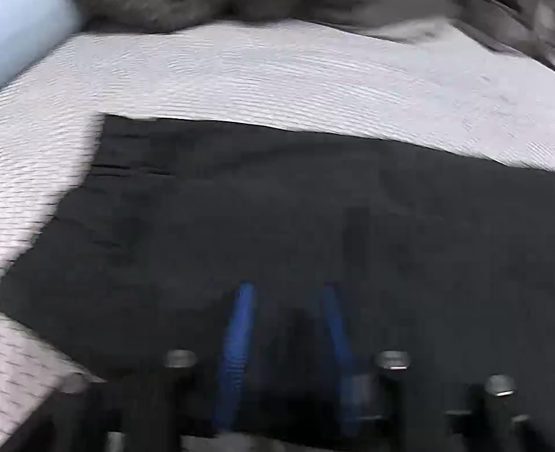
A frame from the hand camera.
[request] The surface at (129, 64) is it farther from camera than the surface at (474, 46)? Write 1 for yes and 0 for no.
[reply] 0
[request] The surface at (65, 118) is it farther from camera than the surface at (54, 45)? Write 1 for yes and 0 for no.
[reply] 0
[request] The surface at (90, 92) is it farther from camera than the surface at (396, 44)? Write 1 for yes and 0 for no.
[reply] 0
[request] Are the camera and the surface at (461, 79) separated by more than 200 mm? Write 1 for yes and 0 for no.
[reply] 1
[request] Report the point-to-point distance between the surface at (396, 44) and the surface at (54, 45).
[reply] approximately 469 mm
